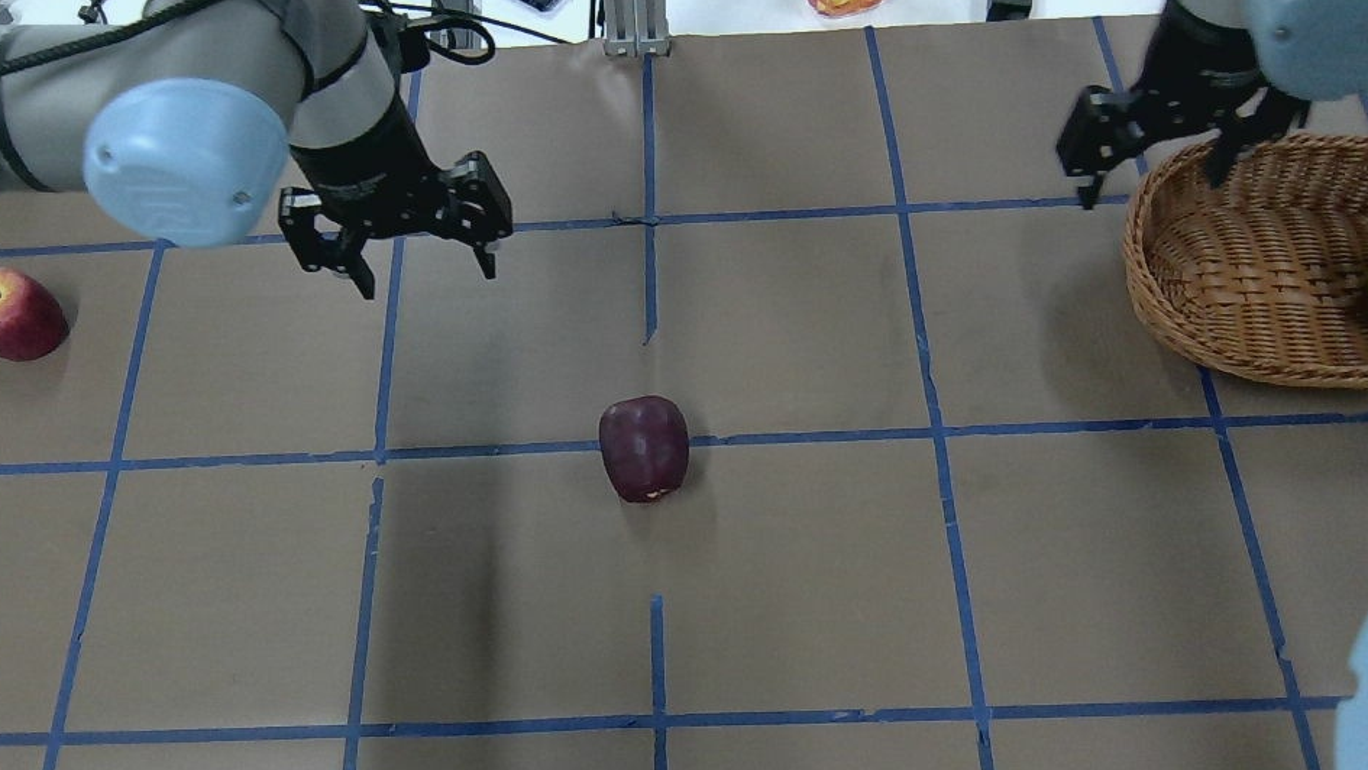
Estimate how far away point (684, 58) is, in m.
1.058
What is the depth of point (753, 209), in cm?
98.4
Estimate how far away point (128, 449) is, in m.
0.908
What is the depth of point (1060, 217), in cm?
95.3
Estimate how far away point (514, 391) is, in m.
0.911
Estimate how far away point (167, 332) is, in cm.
95.7
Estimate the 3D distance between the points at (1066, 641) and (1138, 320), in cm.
30.9
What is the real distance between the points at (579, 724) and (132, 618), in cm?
38.7
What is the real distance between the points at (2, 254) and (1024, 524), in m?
1.004
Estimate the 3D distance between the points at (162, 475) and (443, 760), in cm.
36.8
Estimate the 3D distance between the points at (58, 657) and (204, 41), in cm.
59.9
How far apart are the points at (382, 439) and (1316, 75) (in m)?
0.711
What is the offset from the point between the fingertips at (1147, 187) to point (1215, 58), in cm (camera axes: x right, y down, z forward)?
-3.5, -3.6, -14.8
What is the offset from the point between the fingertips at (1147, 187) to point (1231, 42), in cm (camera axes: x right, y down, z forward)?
-2.8, -4.4, -15.2
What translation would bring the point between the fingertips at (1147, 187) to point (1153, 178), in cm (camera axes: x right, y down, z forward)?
7.8, -4.6, 14.3
